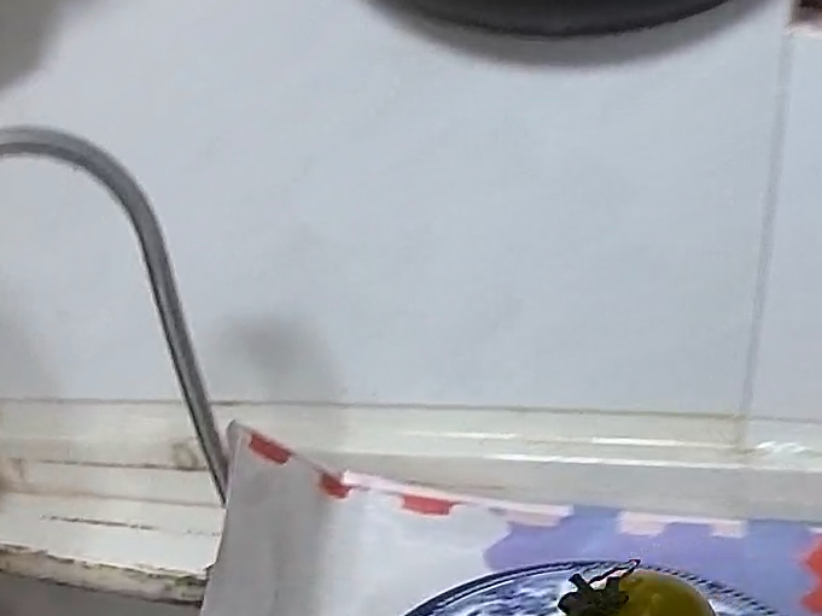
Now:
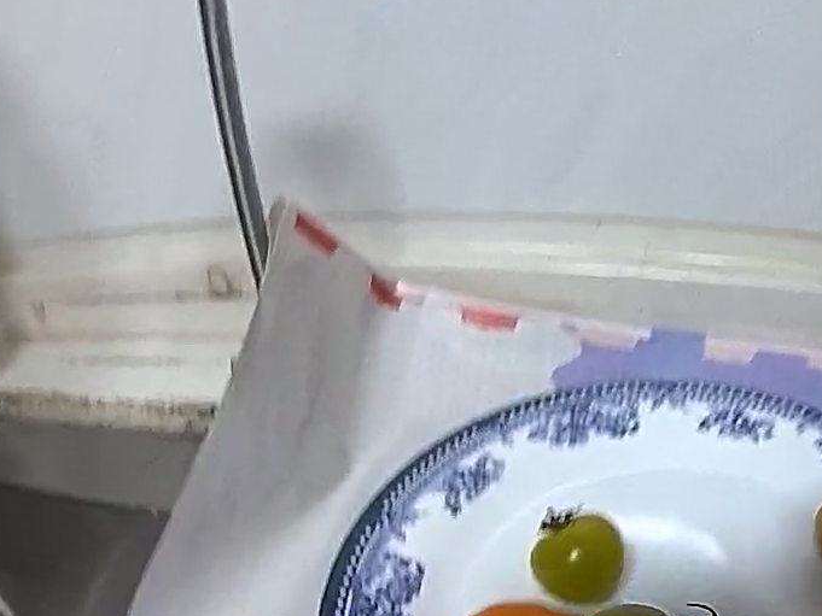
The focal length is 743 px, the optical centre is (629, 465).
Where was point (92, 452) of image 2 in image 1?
[80, 612]
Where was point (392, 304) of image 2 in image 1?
[340, 495]
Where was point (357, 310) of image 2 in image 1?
[310, 507]
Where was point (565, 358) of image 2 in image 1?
[495, 539]
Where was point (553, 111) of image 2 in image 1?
[474, 315]
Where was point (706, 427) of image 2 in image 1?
hidden
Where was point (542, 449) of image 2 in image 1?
out of view
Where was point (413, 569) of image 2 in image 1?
out of view
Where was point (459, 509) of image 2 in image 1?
out of view
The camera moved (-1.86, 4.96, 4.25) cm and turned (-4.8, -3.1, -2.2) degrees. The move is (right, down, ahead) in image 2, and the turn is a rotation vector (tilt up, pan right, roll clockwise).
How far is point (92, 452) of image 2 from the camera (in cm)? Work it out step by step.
In image 1: (80, 612)
Lens distortion: too large to triangulate
Depth by eye ~ 30.7 cm
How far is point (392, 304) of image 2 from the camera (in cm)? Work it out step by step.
In image 1: (340, 495)
Lens distortion: too large to triangulate
Depth by eye ~ 30.4 cm
